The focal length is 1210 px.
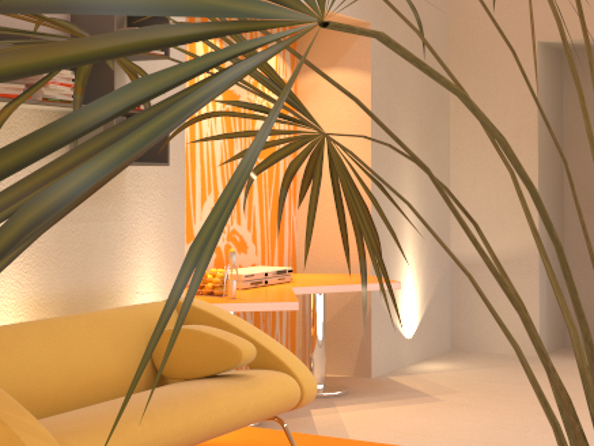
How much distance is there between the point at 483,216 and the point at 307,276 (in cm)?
239

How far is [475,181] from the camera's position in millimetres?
10442

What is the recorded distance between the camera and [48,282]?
547 cm

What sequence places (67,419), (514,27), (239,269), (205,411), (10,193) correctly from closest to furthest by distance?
(10,193)
(67,419)
(205,411)
(239,269)
(514,27)

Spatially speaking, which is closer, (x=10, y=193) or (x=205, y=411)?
(x=10, y=193)

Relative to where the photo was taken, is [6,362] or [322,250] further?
[322,250]

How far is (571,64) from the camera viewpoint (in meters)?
2.19

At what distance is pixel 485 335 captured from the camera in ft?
34.3

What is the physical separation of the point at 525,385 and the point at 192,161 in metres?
2.93

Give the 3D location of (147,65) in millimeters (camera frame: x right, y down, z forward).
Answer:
(-774, -813, 6184)

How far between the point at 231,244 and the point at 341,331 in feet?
4.19

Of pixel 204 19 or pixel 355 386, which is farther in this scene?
pixel 355 386

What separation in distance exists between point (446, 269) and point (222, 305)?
13.5 ft

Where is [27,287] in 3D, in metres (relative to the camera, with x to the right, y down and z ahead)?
(-1.20, 0.29, 5.34)

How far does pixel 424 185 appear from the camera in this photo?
9.97m

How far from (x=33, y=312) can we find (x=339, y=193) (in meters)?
2.55

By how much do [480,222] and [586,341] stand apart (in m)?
8.88

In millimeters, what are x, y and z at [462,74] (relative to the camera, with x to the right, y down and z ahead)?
(1413, -1279, 10453)

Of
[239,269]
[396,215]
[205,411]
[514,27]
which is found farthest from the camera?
[514,27]

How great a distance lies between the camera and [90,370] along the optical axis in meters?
5.10

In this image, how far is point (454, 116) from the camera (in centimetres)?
1049

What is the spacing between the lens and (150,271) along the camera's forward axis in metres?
6.25

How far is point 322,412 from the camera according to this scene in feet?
25.1
